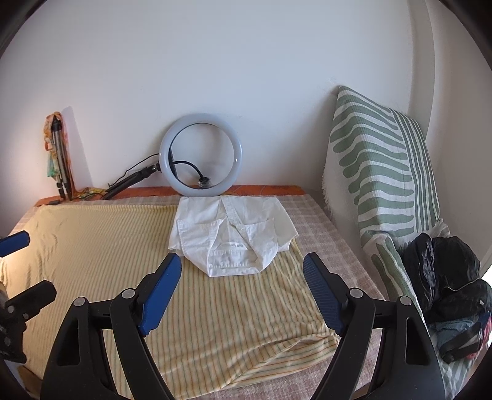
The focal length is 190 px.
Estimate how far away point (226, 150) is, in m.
0.575
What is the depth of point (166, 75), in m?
0.420
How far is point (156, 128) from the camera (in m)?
0.501
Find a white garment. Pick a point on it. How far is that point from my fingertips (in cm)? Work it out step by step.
Where the fingertips would meet: at (243, 255), depth ≈ 12.9 cm
White garment: at (228, 235), depth ≈ 38.2 cm
Forward = object depth - fingertip depth = 38.2 - 12.9 = 25.3 cm
Right of the fingertips ≈ -3.0 cm
Down from the fingertips ≈ 2.9 cm
Distance = sqrt(forward^2 + right^2 + down^2) = sqrt(25.3^2 + (-3.0)^2 + 2.9^2) = 25.6 cm
